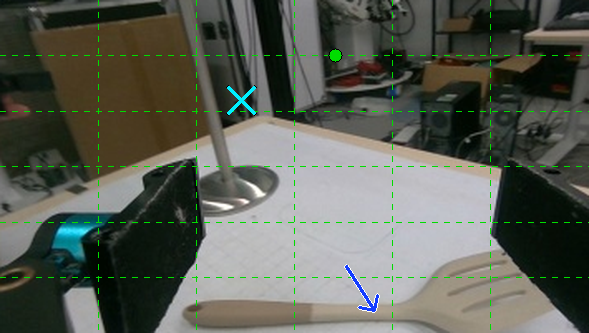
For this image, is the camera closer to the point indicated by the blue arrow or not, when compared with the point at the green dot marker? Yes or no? yes
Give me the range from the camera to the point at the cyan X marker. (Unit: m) roughly 2.44 meters
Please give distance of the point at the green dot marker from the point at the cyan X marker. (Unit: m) roughly 1.35 meters
